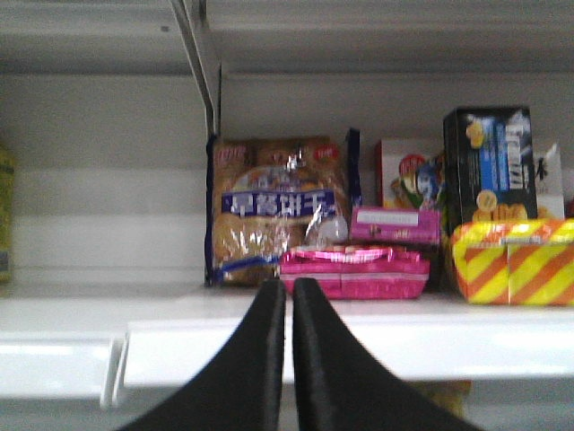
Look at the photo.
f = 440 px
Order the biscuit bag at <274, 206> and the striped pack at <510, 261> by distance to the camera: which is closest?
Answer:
That would be the striped pack.
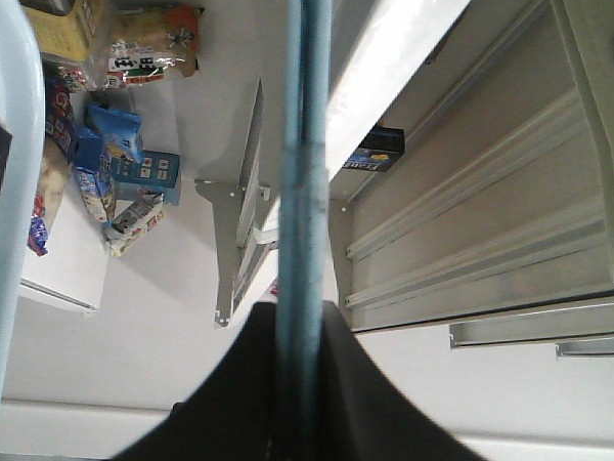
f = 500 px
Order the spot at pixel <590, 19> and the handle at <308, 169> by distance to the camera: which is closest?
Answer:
That would be the handle at <308, 169>.
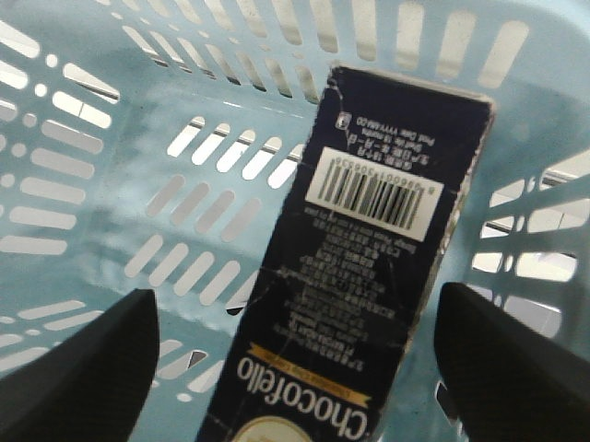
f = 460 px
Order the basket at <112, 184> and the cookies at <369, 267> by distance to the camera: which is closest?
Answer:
That would be the cookies.
